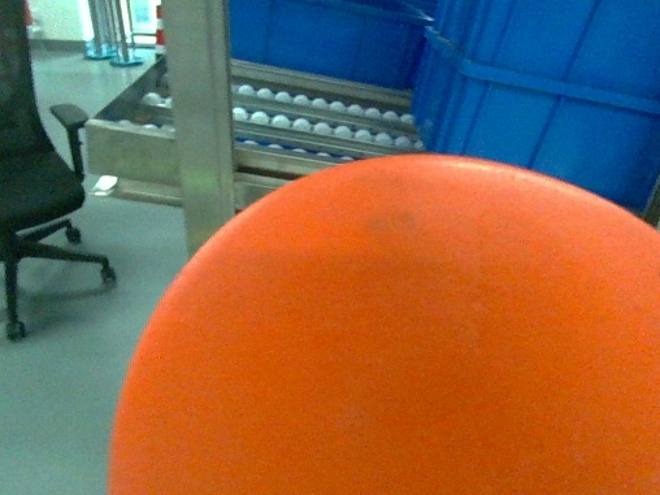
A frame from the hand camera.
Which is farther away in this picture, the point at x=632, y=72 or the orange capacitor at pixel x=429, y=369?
the point at x=632, y=72
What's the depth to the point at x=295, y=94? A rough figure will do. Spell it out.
one hundred eight centimetres
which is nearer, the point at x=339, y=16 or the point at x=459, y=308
the point at x=459, y=308
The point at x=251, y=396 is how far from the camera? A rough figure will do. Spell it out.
six centimetres
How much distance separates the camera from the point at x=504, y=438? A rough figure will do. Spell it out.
six centimetres
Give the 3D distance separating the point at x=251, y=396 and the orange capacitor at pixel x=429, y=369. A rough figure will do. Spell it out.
two centimetres
